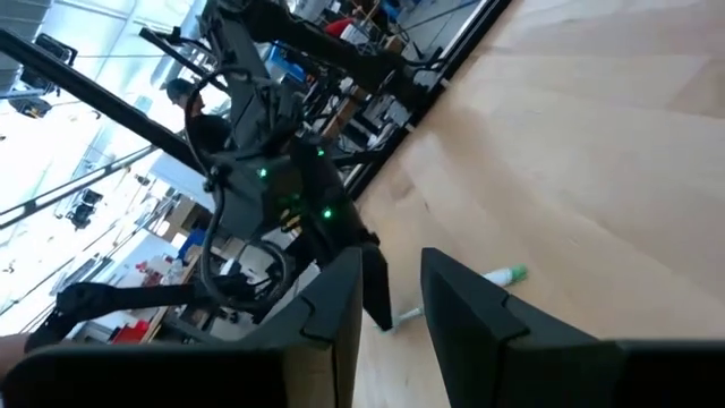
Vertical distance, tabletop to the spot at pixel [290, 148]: 19.5 cm.
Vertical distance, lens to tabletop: 21.5 cm.
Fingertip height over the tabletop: 16.6 cm.
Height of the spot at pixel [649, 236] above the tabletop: 0.0 cm.
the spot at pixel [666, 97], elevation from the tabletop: 0.0 cm.
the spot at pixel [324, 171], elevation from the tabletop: 15.5 cm.
